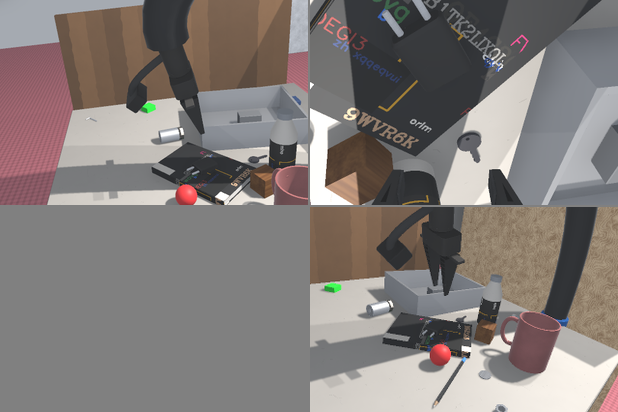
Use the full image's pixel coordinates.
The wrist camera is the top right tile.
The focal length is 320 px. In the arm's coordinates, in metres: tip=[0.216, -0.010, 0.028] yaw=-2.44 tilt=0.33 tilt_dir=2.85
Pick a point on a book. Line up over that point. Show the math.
Book: pixel (379, 86)
Where the gripper would land: (416, 54)
Gap right in the picture ≈ -0.028 m
Gap up in the picture ≈ -0.033 m
Picture right, in the arm's axes = (cos(yaw), sin(yaw)) = (cos(-2.44), sin(-2.44)) = (-0.764, -0.645)
Picture up, in the arm's axes = (-sin(yaw), cos(yaw)) = (0.645, -0.764)
Move = gap right × picture right + gap up × picture up = -0.028 × (-0.764, -0.645) + (-0.033) × (0.645, -0.764) = (0.000, 0.043) m
Goal = tip + move = (0.216, -0.010) + (0.000, 0.043) = (0.216, 0.033) m
Distance to move = √(0.000² + 0.043²) = 0.043 m
Already lined up (within 0.02 m)? 0.043 ≥ 0.02, so no
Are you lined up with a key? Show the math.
Key: pixel (470, 144)
Where the gripper would land: (416, 54)
Gap right in the picture ≈ 0.047 m
Gap up in the picture ≈ -0.126 m
Picture right, in the arm's axes = (cos(yaw), sin(yaw)) = (cos(-2.44), sin(-2.44)) = (-0.764, -0.645)
Picture up, in the arm's axes = (-sin(yaw), cos(yaw)) = (0.645, -0.764)
Move = gap right × picture right + gap up × picture up = 0.047 × (-0.764, -0.645) + (-0.126) × (0.645, -0.764) = (-0.117, 0.066) m
Goal = tip + move = (0.216, -0.010) + (-0.117, 0.066) = (0.099, 0.056) m
Distance to move = √((-0.117)² + 0.066²) = 0.134 m
Lined up (within 0.02 m)? 0.134 ≥ 0.02, so no
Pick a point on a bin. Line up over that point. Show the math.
Bin: pixel (566, 118)
Where the gripper would land: (416, 54)
Gap right in the picture ≈ 0.102 m
Gap up in the picture ≈ -0.055 m
Picture right, in the arm's axes = (cos(yaw), sin(yaw)) = (cos(-2.44), sin(-2.44)) = (-0.764, -0.645)
Picture up, in the arm's axes = (-sin(yaw), cos(yaw)) = (0.645, -0.764)
Move = gap right × picture right + gap up × picture up = 0.102 × (-0.764, -0.645) + (-0.055) × (0.645, -0.764) = (-0.113, -0.024) m
Goal = tip + move = (0.216, -0.010) + (-0.113, -0.024) = (0.103, -0.034) m
Distance to move = √((-0.113)² + (-0.024)²) = 0.116 m
Already lined up (within 0.02 m)? 0.116 ≥ 0.02, so no
